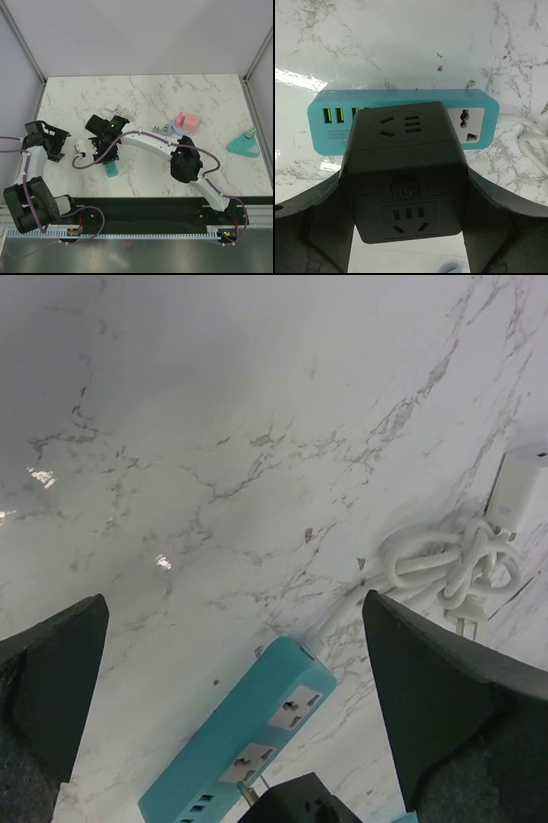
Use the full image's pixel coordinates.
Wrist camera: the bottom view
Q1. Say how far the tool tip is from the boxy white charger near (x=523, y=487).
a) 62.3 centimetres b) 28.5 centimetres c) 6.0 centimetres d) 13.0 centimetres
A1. b

